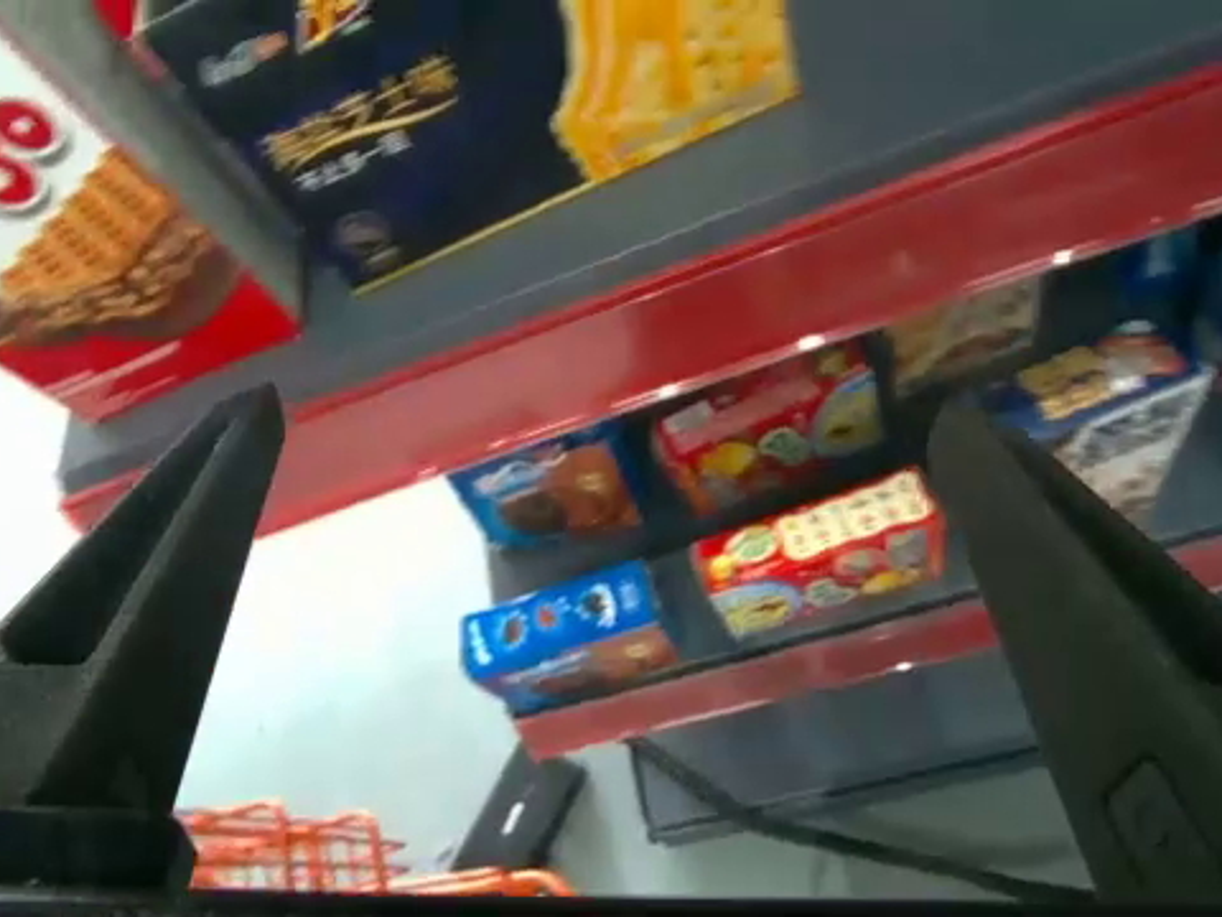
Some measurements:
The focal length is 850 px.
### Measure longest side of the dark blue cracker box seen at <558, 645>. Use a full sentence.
Tip to tip, the dark blue cracker box seen at <558, 645> measures about 13.1 cm.

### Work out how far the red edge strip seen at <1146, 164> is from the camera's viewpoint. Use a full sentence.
Looking through the camera, the red edge strip seen at <1146, 164> is about 22.4 cm away.

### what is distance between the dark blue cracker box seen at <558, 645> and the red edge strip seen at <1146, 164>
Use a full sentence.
The distance separating the dark blue cracker box seen at <558, 645> and the red edge strip seen at <1146, 164> is roughly 40.6 cm.

